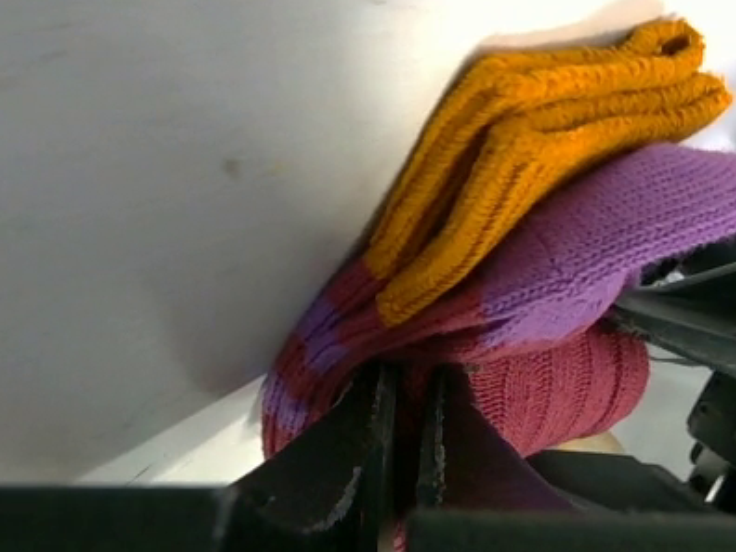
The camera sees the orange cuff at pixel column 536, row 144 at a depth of 4.2 inches.
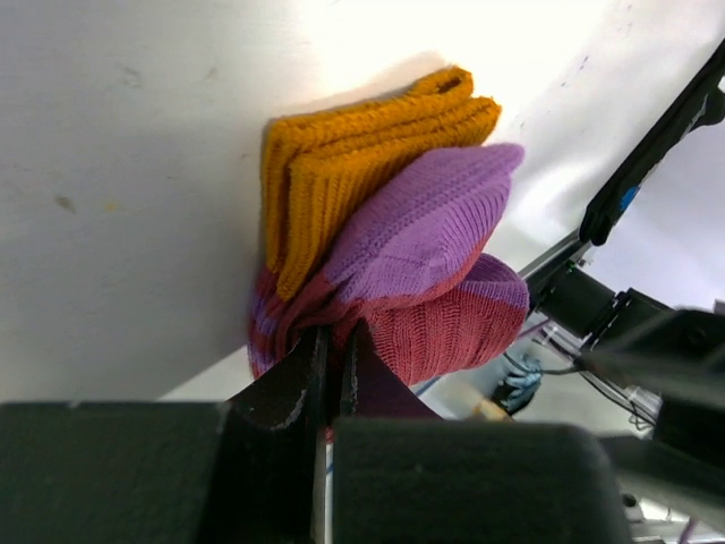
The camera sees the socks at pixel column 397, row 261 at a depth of 4.6 inches.
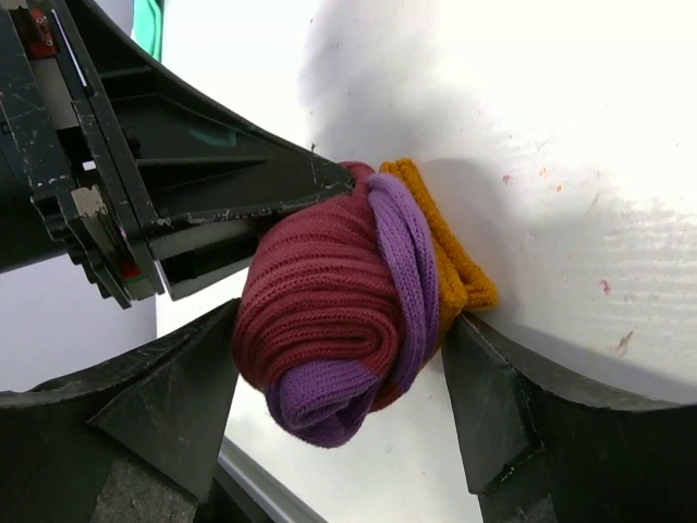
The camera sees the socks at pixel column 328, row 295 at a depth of 4.8 inches.
